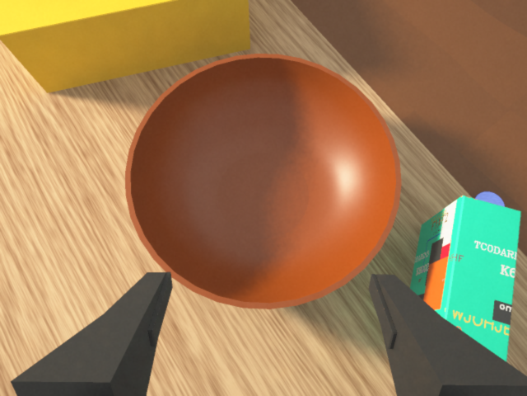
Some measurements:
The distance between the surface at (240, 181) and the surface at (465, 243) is 0.140 m.
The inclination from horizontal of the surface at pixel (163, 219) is 54 degrees.
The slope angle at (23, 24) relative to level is 0 degrees.
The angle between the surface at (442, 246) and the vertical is 0 degrees.
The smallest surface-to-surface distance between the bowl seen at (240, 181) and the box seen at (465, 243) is 0.028 m.
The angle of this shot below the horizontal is 71 degrees.
